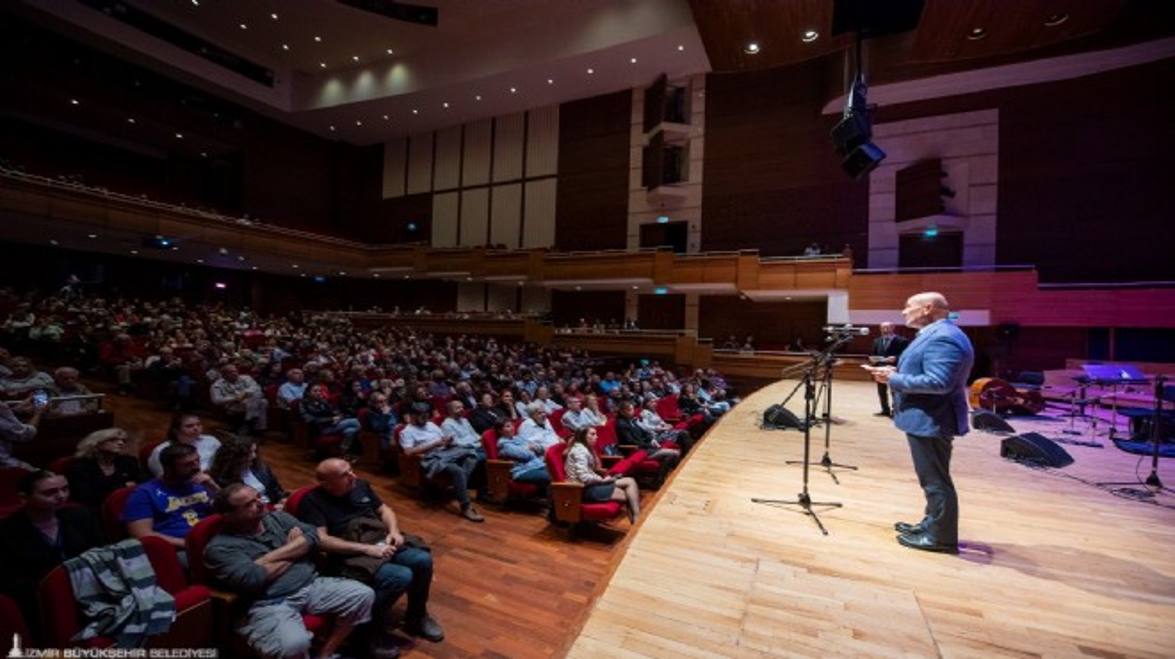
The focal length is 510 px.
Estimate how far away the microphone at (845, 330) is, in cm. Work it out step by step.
Edge pixels: (822, 330), (869, 330)
Physical size across the line of sight ≈ 30.8 cm
Size in the image = 869 - 822 = 47 px
Depth = focal length × physical size / size in the image = 510 × 30.8 / 47 = 334.2 cm
